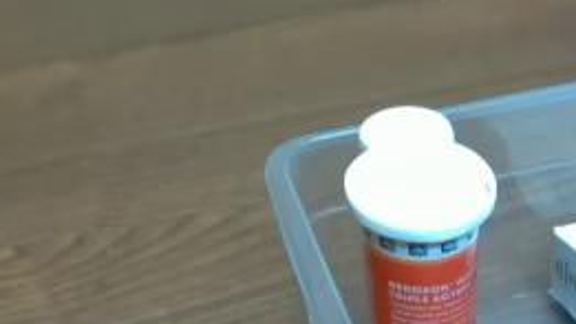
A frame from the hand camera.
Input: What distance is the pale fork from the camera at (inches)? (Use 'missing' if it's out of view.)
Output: missing
Input: For my depth test, please say which of point (155,258) and point (559,212) is the farther object.
Output: point (155,258)
Input: Is the separation between the orange bottle and the camera under 14 in? (yes/no)
(Use 'missing' if it's out of view.)
Output: yes
